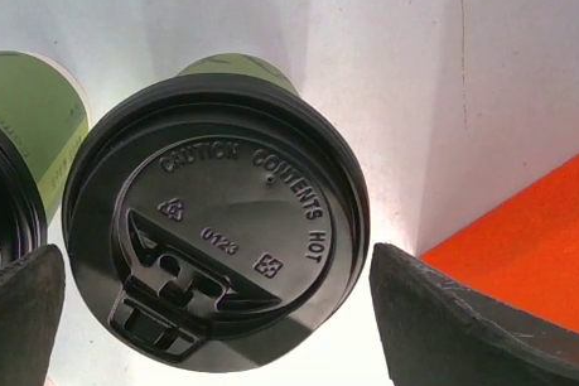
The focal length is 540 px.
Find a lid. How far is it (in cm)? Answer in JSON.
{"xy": [217, 194], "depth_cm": 13.7}
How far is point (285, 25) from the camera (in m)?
0.234
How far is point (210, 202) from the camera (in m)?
0.138
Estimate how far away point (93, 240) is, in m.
0.145
